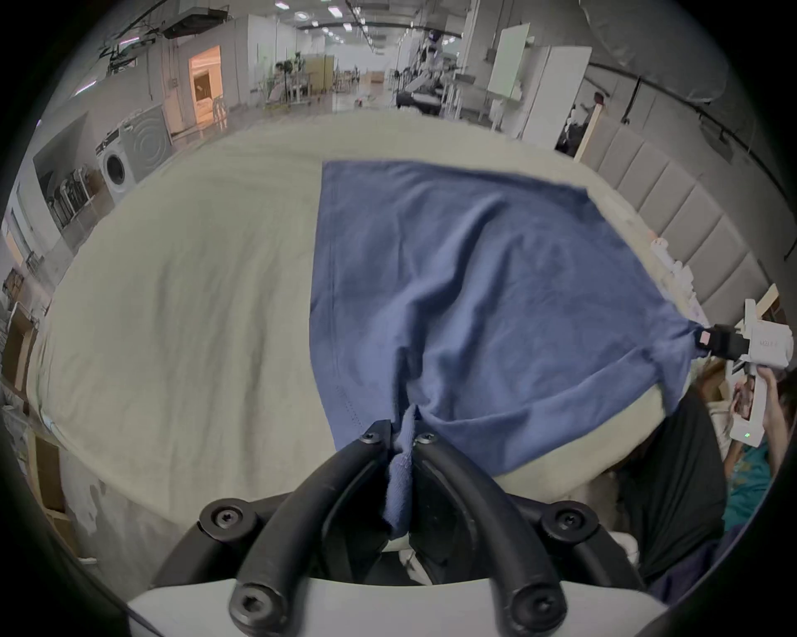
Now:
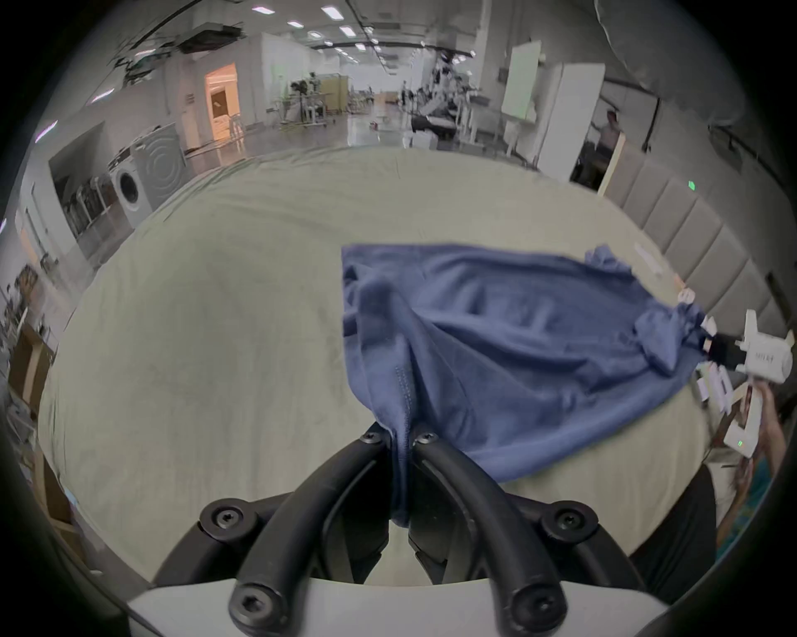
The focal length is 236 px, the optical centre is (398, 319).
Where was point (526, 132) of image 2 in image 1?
[511, 110]
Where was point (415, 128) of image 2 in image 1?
[399, 104]
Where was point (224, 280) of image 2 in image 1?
[225, 193]
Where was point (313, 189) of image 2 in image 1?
[301, 138]
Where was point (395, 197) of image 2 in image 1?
[372, 140]
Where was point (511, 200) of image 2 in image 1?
[479, 148]
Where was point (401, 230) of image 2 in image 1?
[376, 157]
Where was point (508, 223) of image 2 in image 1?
[472, 160]
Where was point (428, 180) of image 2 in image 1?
[403, 132]
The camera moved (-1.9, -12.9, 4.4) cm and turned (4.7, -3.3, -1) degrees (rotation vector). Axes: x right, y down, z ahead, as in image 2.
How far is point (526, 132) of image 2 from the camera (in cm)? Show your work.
Same point in image 1: (511, 110)
Lens distortion: too large to triangulate
Depth by eye ≈ 265.9 cm
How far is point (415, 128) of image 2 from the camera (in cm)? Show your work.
Same point in image 1: (399, 104)
Lens distortion: too large to triangulate
Depth by eye ≈ 285.0 cm
